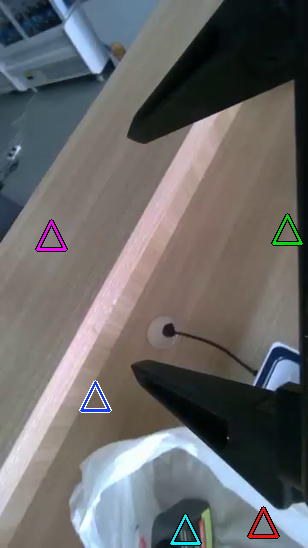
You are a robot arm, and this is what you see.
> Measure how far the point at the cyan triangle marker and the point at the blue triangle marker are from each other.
24.0 centimeters
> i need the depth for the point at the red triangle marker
31.3 centimeters
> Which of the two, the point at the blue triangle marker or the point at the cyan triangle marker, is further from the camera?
The point at the blue triangle marker
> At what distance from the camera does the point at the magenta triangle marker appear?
23.9 centimeters
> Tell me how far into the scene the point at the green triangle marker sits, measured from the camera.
45.1 centimeters
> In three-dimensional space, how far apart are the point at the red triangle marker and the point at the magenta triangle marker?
38.8 centimeters
